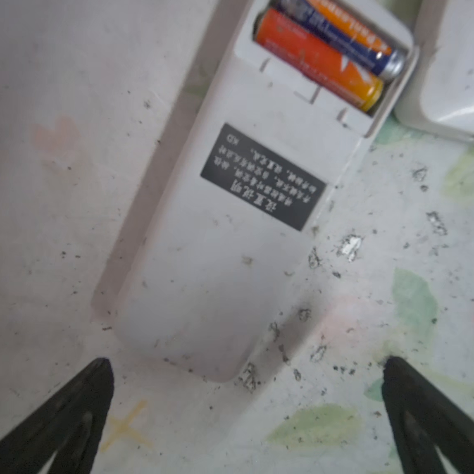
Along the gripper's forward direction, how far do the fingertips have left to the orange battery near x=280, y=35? 3.8cm from the fingertips.
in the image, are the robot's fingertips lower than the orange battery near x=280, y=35 Yes.
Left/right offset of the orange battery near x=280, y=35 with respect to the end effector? About 1.1cm right, I think.
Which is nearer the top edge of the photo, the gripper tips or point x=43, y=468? The gripper tips are nearer the top of the photo than point x=43, y=468.
